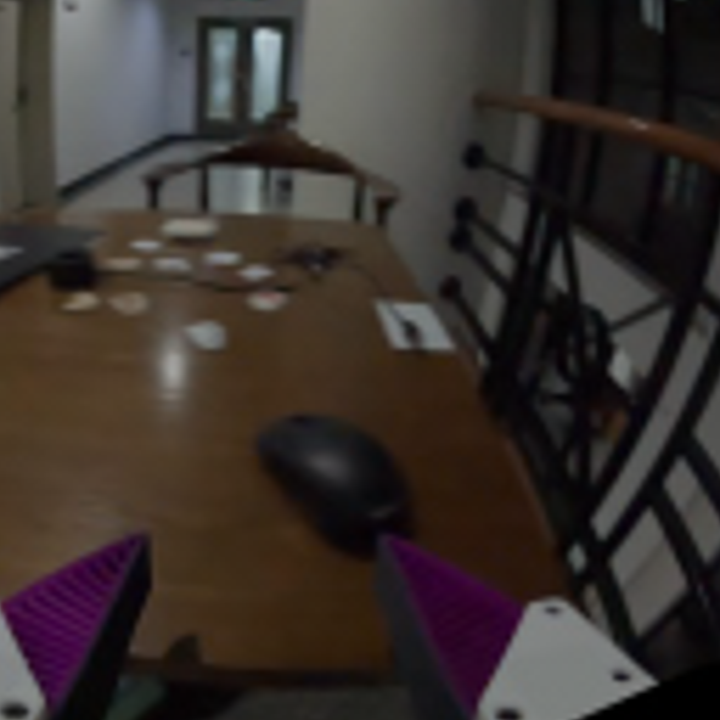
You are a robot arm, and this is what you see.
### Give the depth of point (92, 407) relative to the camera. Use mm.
Maybe 331 mm.

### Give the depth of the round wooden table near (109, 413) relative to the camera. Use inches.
Roughly 13.0 in.

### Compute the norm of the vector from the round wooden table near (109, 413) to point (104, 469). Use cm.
My estimate is 6.0 cm.

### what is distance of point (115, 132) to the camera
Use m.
The camera is 4.125 m from point (115, 132).

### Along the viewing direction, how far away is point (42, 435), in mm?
Depth: 292 mm.

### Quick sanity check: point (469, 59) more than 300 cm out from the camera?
No

